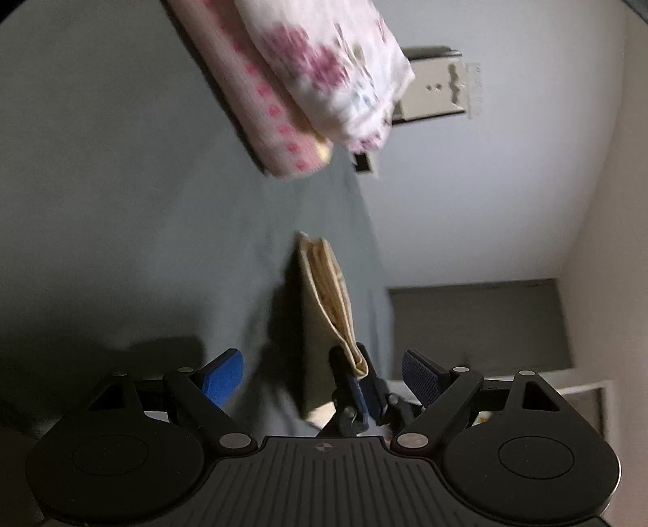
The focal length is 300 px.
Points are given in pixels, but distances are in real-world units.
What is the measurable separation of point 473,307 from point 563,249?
1036 millimetres

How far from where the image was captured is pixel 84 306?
83 millimetres

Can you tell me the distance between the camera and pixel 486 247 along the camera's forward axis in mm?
2158

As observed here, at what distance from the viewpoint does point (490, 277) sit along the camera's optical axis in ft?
8.147

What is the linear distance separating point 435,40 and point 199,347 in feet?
5.115

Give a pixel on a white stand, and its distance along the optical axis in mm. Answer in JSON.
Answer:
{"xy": [429, 89], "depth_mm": 1175}

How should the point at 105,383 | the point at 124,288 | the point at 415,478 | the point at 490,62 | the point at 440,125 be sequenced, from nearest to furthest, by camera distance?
the point at 415,478, the point at 105,383, the point at 124,288, the point at 490,62, the point at 440,125

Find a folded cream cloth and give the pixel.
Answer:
(328, 292)

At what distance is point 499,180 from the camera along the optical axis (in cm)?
162.4

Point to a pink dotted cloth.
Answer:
(259, 93)

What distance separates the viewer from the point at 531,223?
186.1 centimetres

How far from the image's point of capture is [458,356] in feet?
8.014

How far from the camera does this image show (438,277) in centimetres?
256.7

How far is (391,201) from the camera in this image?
75.28 inches

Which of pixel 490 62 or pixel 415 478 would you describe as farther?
pixel 490 62

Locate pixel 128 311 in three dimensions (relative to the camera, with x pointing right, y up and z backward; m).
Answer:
(-0.077, -0.011, -0.103)

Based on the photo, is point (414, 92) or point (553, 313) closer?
point (414, 92)

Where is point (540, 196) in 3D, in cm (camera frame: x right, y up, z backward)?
(151.4, 59.9, -164.6)

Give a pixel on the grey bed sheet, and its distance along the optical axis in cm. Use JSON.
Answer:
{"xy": [122, 203], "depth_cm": 9.9}

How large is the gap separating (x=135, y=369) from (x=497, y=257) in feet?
8.671

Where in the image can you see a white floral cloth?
(336, 69)

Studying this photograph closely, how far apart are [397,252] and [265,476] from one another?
7.856 ft
